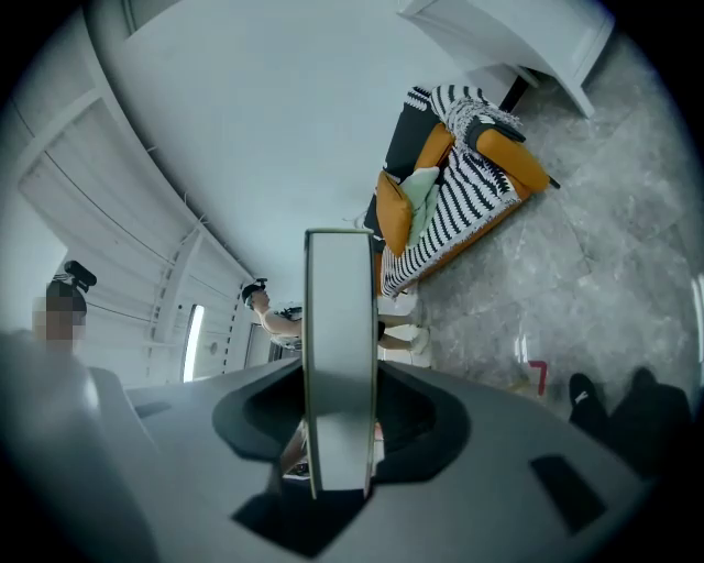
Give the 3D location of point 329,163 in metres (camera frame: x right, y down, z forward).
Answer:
(-0.121, -0.904, 1.104)

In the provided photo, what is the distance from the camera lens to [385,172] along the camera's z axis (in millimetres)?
1073

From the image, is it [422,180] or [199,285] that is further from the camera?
[199,285]

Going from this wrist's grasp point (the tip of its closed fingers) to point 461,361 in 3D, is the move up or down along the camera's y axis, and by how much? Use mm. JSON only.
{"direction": "down", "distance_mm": 488}

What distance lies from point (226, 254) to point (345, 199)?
2250 millimetres

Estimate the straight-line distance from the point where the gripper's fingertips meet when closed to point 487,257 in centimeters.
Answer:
113.9

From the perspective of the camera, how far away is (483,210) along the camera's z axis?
541 millimetres

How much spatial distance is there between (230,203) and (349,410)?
2.172 m

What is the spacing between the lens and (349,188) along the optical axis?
1318mm

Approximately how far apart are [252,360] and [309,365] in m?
4.468

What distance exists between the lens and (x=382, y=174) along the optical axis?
3.531 feet

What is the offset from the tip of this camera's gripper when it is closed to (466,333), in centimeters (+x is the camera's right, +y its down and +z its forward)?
(81.5, 29.3, 82.5)

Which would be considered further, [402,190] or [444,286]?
[444,286]

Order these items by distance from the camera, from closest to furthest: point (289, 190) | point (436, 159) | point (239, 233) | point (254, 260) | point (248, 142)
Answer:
1. point (436, 159)
2. point (248, 142)
3. point (289, 190)
4. point (239, 233)
5. point (254, 260)

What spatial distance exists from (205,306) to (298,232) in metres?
2.032

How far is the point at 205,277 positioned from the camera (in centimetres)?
225.3

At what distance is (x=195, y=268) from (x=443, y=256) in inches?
121.78

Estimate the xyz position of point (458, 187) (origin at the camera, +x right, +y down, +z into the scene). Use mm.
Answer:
(537, -449, 637)

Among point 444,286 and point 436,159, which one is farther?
point 444,286

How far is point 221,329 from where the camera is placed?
2.653m

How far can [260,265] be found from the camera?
10.117 ft

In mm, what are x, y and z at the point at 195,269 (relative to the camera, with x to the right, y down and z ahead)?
(-2289, -180, 2017)

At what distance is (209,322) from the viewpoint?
2.343m

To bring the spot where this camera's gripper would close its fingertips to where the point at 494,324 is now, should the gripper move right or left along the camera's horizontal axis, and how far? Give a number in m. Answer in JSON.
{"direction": "right", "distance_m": 0.848}

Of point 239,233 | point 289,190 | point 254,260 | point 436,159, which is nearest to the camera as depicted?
point 436,159

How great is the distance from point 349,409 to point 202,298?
124.54 inches

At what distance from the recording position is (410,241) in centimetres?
103.3
